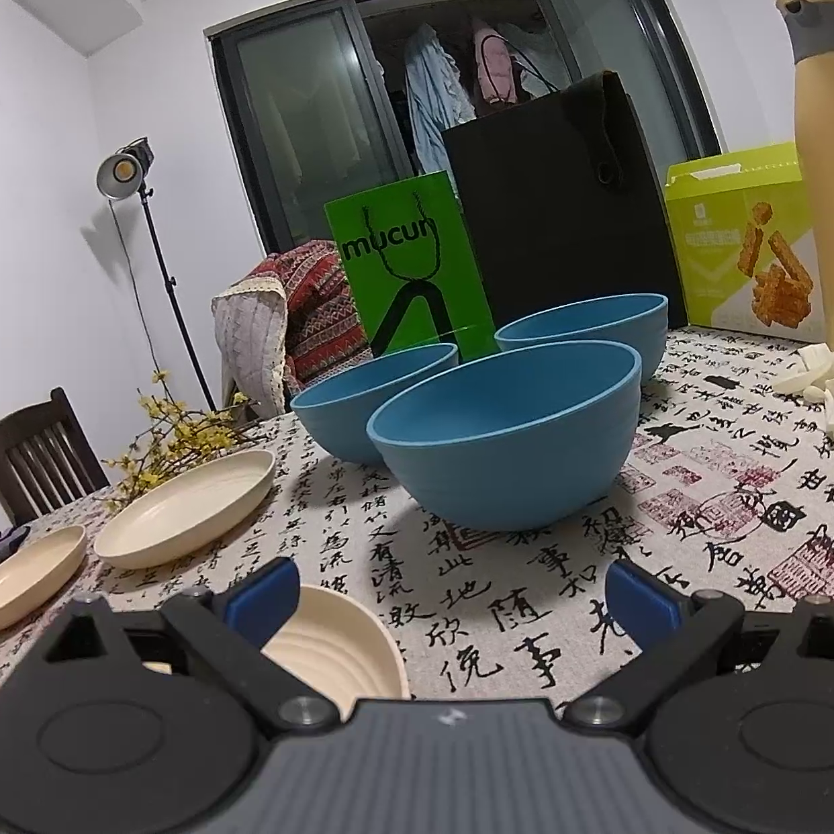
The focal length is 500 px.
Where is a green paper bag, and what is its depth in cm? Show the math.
Location: (402, 235)
Opposite edges: (353, 294), (474, 258)
Apparent size = √((474 - 353)² + (294 - 258)²) = 126 px
Actual size ≈ 17.0 cm
Distance = focal length · actual size / apparent size = 500 · 17.0 / 126 = 67.5 cm
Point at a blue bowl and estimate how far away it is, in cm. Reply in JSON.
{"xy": [510, 441], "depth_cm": 20.1}
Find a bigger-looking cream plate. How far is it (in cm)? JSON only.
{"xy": [193, 495], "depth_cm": 48.3}
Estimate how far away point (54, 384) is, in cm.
110.2
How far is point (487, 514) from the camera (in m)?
0.234
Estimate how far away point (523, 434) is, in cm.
20.0
